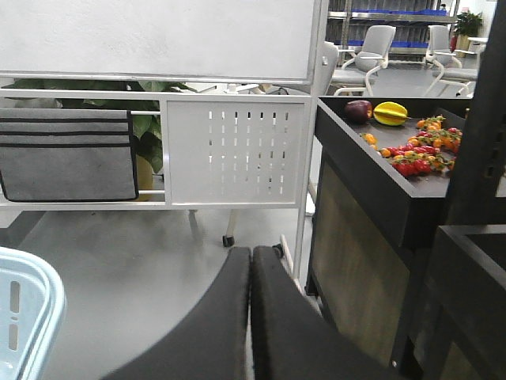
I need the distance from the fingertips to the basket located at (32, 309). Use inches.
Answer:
12 in
